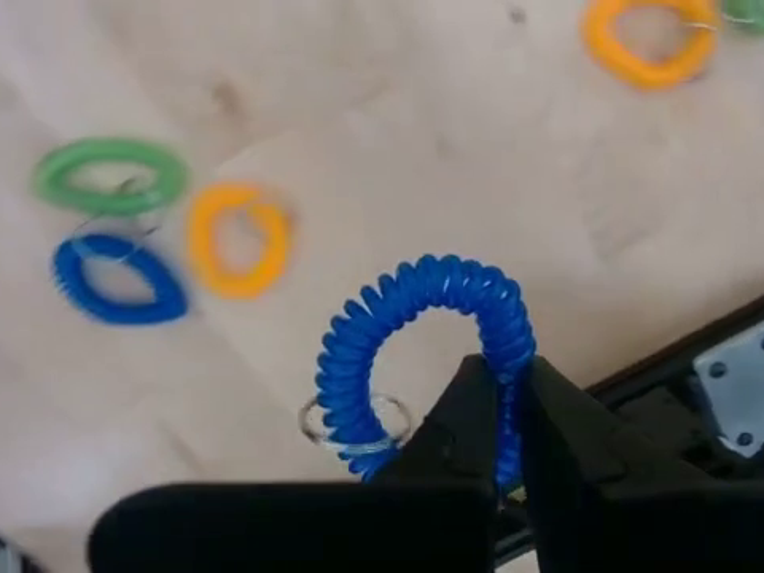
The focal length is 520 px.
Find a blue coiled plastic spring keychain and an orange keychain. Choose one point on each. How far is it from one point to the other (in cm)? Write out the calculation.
Blue coiled plastic spring keychain: pixel (452, 284), depth ≈ 9.9 cm
Orange keychain: pixel (653, 77), depth ≈ 23.2 cm
Offset across the image ≈ 13.2 cm
Depth offset = 23.2 − 9.9 = 13.3 cm
Straight-line distance = √(offset across the image² + depth offset²) = √(13.2² + 13.3²) = 18.7 cm
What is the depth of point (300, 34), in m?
0.215
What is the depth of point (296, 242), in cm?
24.7
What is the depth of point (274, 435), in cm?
28.6
